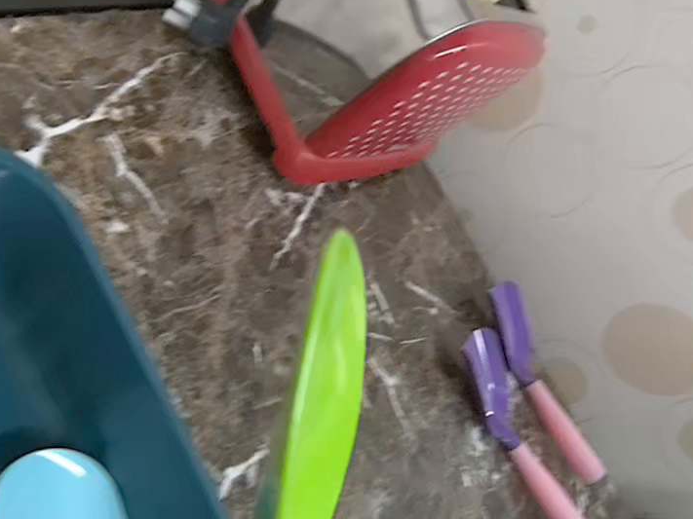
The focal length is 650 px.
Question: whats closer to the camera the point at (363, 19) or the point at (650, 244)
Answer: point at (363, 19)

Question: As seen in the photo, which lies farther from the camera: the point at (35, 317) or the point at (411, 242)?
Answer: point at (411, 242)

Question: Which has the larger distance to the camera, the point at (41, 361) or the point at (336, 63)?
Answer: point at (336, 63)

